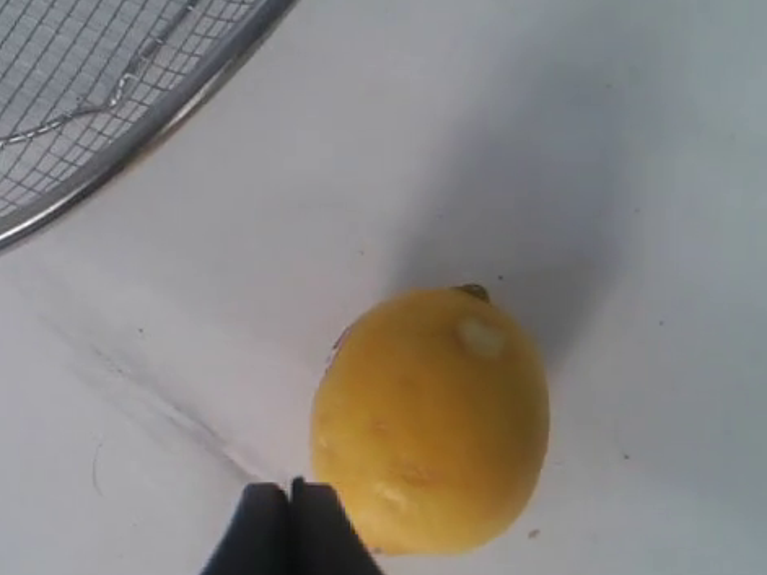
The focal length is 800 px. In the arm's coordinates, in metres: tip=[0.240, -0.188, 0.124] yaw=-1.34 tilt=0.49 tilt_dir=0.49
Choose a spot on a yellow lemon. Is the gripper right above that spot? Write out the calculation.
Yellow lemon: at (430, 419)
Where the gripper would land: (335, 482)
Error right in the image ≈ 0.025 m
Error up in the image ≈ 0.018 m
Image right, in the arm's axes = (cos(yaw), sin(yaw)) = (cos(-1.34), sin(-1.34)) = (0.229, -0.973)
Image up, in the arm's axes = (-sin(yaw), cos(yaw)) = (0.973, 0.229)
Move = error right × image right + error up × image up = 0.025 × (0.229, -0.973) + 0.018 × (0.973, 0.229) = (0.023, -0.020) m
New position = tip + move = (0.240, -0.188) + (0.023, -0.020) = (0.263, -0.208) m
Distance to move = √(0.023² + (-0.020)²) = 0.030 m
Lined up (within 0.02 m)? 0.030 ≥ 0.02, so no
